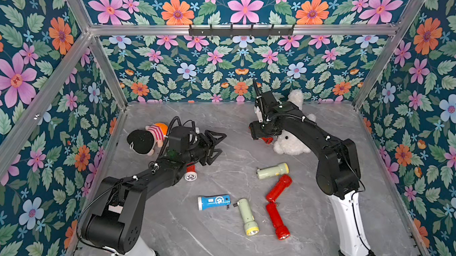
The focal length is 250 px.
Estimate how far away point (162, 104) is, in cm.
124.0
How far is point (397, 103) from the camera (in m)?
0.99
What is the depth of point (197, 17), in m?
0.92
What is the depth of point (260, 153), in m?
1.04
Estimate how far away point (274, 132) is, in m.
0.93
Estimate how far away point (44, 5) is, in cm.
74.8
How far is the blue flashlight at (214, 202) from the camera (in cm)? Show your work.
Physical size ~ 12.0 cm
Opposite edges: (197, 202), (230, 202)
Size in the image = 230 - 197 = 33 px
Distance from the camera = focal length * physical size / size in the image = 250 * 12.0 / 33 = 90.9 cm
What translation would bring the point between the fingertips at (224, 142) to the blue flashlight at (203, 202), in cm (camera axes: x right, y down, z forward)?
-7.6, 20.9, -2.7
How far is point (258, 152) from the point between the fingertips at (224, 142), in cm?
21.4
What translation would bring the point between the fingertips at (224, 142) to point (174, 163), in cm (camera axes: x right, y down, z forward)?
-14.0, 4.9, -18.6
